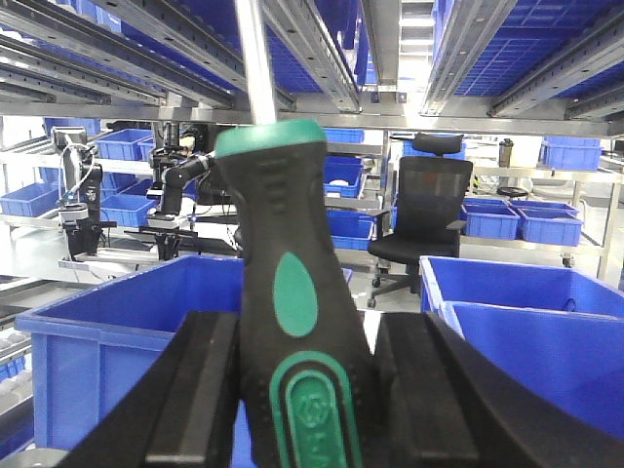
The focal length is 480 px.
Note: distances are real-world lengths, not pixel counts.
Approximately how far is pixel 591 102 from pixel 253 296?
955 millimetres

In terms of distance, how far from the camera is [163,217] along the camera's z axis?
49.54 inches

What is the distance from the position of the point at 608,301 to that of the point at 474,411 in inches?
38.21

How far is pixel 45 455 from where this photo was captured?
0.555 m

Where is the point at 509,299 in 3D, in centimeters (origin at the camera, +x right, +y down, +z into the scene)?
(43.8, 17.9, 107.7)

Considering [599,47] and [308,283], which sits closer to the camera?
[308,283]

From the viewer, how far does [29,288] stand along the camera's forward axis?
1.243m

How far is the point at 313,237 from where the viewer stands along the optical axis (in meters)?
0.105

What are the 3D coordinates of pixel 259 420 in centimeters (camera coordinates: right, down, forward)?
(-1.1, 4.1, 9.9)

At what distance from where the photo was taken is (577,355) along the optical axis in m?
0.651

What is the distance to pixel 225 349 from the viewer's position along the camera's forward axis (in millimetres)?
100

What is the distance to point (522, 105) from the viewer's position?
841 millimetres

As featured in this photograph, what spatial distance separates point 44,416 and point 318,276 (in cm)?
59.9

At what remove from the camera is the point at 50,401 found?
0.563m

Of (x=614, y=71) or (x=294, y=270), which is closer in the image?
(x=294, y=270)

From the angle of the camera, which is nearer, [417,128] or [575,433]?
[575,433]

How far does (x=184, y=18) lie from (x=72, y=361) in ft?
1.293

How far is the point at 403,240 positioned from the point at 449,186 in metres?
0.433

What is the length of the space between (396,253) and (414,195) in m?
0.429

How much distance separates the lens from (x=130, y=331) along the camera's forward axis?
0.524 metres

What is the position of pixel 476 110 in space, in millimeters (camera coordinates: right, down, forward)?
(343, -226, 1010)

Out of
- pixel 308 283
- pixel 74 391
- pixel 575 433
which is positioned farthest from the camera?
pixel 74 391

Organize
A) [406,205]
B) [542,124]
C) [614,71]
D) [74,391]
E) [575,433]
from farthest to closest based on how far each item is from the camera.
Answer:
[406,205], [542,124], [614,71], [74,391], [575,433]
